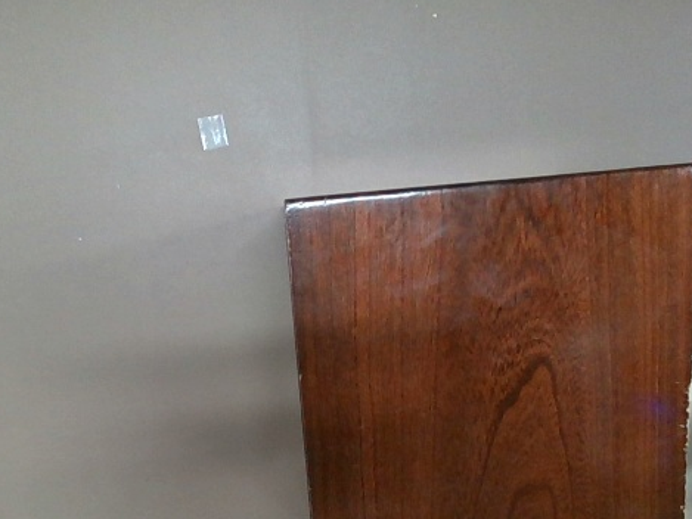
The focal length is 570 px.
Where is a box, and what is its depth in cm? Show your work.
Pixel: (495, 419)
Endpoints: (303, 436), (688, 405)
Apparent size = sqrt((688 - 303)^2 + (436 - 405)^2) = 386 px
Real size: about 25.5 cm
Depth = focal length * real size / apparent size = 570 * 25.5 / 386 = 37.7 cm
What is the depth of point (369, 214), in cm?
35.0
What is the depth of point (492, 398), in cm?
37.3
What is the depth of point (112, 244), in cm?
56.2
